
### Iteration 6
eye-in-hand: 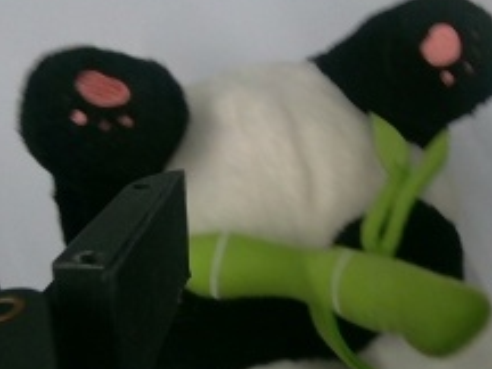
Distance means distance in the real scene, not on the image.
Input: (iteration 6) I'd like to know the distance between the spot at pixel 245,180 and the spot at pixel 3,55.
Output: ~180mm

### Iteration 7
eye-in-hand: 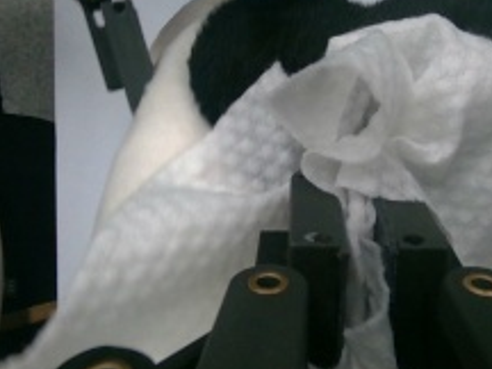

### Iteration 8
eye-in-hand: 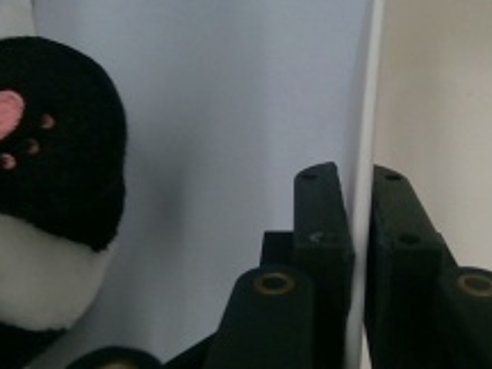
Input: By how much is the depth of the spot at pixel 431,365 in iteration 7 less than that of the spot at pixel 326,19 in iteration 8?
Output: 162mm
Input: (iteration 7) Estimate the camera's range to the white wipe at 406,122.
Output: ~92mm
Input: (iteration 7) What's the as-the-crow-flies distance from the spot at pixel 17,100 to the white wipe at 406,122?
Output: ~1360mm
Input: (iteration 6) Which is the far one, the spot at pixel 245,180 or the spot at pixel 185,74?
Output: The spot at pixel 185,74
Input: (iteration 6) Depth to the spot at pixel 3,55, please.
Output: ~299mm
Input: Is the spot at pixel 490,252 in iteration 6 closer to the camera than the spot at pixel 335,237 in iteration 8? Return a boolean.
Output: False
